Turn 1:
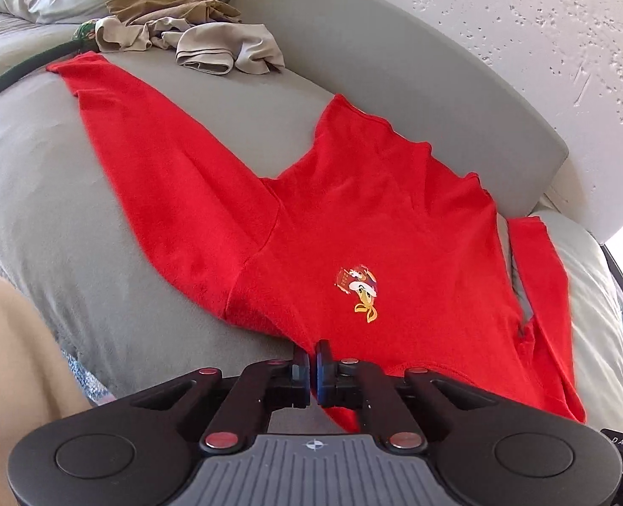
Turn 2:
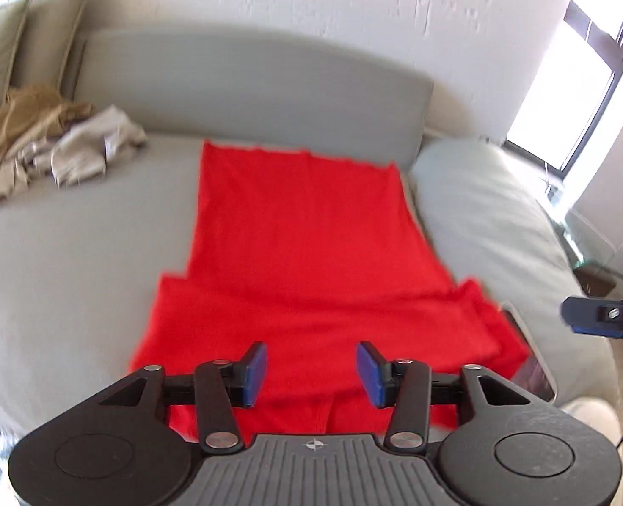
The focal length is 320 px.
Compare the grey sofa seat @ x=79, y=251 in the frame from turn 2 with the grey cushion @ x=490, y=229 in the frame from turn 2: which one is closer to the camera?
the grey sofa seat
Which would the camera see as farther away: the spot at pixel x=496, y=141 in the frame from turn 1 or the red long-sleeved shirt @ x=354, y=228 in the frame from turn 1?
the spot at pixel x=496, y=141 in the frame from turn 1
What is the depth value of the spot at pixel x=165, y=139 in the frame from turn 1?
approx. 237 millimeters
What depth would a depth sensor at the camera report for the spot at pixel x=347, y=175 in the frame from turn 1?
approx. 365 millimeters
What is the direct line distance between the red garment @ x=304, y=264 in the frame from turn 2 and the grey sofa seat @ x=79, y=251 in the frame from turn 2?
approx. 294 millimeters
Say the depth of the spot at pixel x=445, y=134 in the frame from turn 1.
approx. 561 millimeters
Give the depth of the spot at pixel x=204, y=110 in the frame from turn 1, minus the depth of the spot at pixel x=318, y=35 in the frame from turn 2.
-310 millimeters
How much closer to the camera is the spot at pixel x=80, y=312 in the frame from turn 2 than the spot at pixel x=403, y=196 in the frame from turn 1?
140 millimeters
